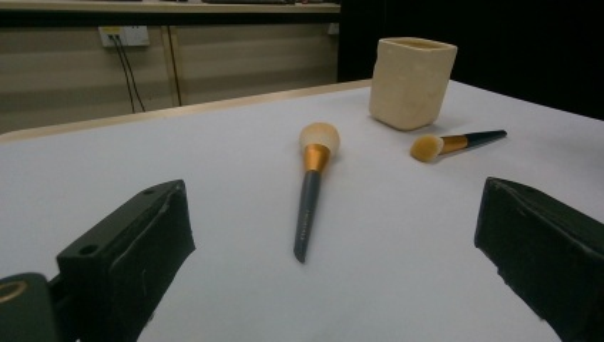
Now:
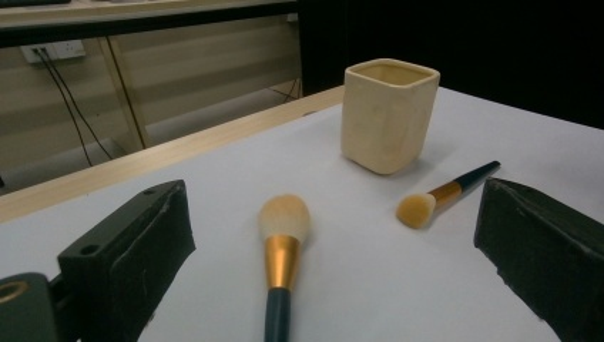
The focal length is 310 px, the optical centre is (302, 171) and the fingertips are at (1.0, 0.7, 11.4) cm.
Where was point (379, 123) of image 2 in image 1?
[403, 81]
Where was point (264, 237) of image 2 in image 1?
[303, 145]
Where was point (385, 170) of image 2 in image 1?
[405, 125]
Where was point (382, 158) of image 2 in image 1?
[403, 114]
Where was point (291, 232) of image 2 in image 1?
[325, 144]
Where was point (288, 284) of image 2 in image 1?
[320, 171]
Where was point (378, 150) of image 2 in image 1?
[400, 106]
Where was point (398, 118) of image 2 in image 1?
[419, 77]
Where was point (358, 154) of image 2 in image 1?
[383, 112]
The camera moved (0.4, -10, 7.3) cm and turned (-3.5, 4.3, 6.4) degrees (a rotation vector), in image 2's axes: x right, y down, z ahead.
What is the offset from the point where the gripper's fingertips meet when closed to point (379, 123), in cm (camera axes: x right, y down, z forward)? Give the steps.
Match in image 1: (403, 81)
Lens distortion: small
Corrected for the turn = (403, 81) rotated by (3.5, -4.3, -6.4) degrees = (368, 53)
Shift in y = 53 − 123 = -70 px
Pixels from centre = 53 − 171 = -118 px
Depth = (focal length × move down − pixels from centre × move ahead) / shift = (310 × (-10) − (-118) × 7.3) / (-70) = (-3100 − (-861.4)) / (-70) = -2238.6 / (-70) = 32.0 cm
Right of the camera = (x − centre x) × depth / focal length = (379 − 302) × 32.0 / 310 = 7.9 cm
Down from the camera = (y − centre y) × depth / focal length = (123 − 171) × 32.0 / 310 = -5.0 cm
Offset = (right, down, depth) − fingertips = (7.9, -5.0, 32.0) − (1.0, 0.7, 11.4) = (6.9, -5.7, 20.6) cm
If I closed now, would that point be between the fingertips? no
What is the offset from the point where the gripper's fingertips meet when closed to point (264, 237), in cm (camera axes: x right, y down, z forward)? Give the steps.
Match in image 1: (303, 145)
Lens distortion: small
Corrected for the turn = (303, 145) rotated by (3.5, -4.3, -6.4) degrees = (276, 127)
Shift in y = 127 − 237 = -110 px
Pixels from centre = 127 − 171 = -44 px
Depth = (focal length × move down − pixels from centre × move ahead) / shift = (310 × (-10) − (-44) × 7.3) / (-110) = (-3100 − (-321.2)) / (-110) = -2778.8 / (-110) = 25.3 cm
Right of the camera = (x − centre x) × depth / focal length = (264 − 302) × 25.3 / 310 = -3.1 cm
Down from the camera = (y − centre y) × depth / focal length = (237 − 171) × 25.3 / 310 = 5.4 cm
Offset = (right, down, depth) − fingertips = (-3.1, 5.4, 25.3) − (1.0, 0.7, 11.4) = (-4.1, 4.7, 13.9) cm
If I closed now, would that point be between the fingertips? no
